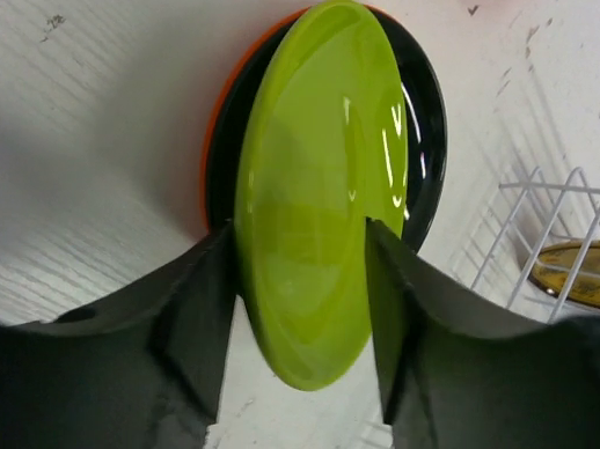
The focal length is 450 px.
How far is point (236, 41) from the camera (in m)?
0.186
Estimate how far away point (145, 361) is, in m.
0.066
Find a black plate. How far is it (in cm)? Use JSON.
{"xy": [424, 102], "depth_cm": 24.4}
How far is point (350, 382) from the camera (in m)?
0.283
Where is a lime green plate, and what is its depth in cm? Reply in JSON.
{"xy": [323, 156], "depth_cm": 17.9}
